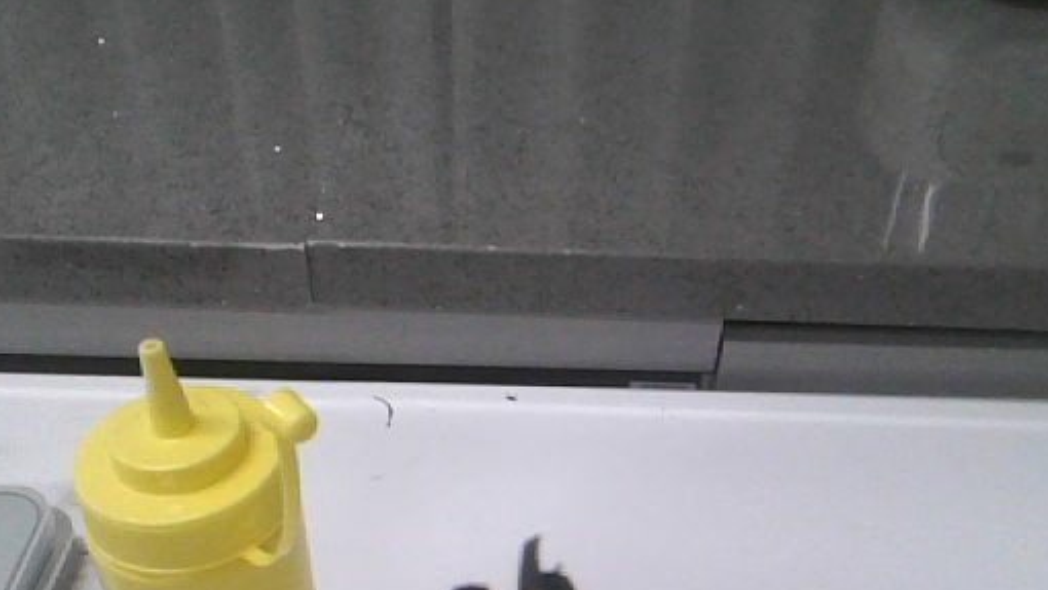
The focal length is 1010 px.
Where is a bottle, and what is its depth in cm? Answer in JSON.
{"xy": [188, 473], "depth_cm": 27.7}
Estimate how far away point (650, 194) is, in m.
0.566
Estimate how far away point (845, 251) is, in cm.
52.0
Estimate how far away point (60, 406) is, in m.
0.557
